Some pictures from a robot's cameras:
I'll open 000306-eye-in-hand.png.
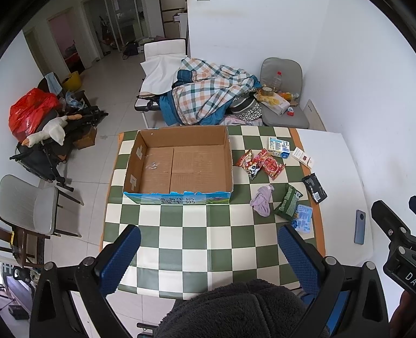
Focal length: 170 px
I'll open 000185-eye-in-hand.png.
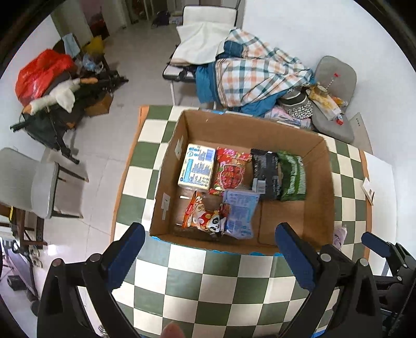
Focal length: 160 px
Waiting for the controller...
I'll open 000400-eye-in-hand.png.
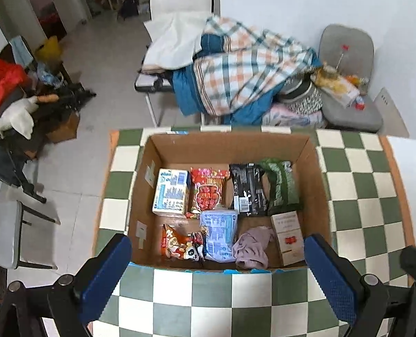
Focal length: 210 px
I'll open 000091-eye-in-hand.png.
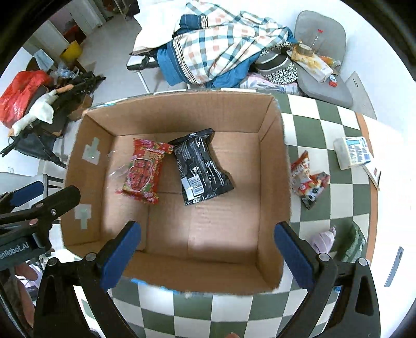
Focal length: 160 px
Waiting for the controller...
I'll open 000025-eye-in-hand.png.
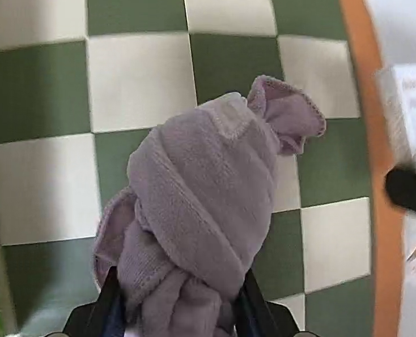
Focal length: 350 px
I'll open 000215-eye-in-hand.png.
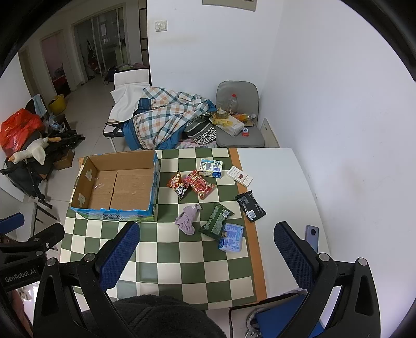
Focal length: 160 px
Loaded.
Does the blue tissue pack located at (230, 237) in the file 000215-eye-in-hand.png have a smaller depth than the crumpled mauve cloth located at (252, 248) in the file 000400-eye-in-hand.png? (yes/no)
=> no
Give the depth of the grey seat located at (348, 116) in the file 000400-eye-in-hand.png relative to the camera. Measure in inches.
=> 35.0
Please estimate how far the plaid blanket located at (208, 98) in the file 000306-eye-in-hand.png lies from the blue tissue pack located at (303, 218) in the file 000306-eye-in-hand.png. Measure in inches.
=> 36.9
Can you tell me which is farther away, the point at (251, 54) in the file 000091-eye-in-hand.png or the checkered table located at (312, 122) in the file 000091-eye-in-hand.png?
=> point at (251, 54) in the file 000091-eye-in-hand.png
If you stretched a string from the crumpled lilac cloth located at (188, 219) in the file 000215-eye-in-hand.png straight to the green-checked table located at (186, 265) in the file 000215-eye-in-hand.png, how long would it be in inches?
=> 6.2
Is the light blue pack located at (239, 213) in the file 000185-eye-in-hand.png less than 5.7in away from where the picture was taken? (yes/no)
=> no
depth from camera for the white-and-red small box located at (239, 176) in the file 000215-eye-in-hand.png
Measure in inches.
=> 26.3
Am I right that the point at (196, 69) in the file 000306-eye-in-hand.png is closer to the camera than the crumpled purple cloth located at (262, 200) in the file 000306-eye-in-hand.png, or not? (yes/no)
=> no
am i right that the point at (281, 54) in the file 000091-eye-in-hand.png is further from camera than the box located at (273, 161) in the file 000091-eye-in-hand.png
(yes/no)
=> yes
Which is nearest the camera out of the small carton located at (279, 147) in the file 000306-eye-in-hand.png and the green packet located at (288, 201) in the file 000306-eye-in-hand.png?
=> green packet
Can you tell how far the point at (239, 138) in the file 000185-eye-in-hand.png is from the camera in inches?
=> 13.9
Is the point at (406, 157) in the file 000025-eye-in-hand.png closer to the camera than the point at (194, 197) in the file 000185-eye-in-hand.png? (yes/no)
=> yes
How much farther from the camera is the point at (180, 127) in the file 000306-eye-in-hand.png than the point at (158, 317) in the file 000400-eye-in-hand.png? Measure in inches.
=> 9.0
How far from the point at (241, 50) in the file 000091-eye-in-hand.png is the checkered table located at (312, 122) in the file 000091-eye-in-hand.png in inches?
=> 21.5
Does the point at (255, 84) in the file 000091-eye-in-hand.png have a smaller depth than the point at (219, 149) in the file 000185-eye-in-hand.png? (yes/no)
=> no
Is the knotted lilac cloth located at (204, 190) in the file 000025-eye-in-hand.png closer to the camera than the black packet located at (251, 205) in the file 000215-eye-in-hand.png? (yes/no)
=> yes
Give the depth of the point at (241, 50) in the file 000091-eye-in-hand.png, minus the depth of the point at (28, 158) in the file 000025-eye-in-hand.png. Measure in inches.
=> 13.3
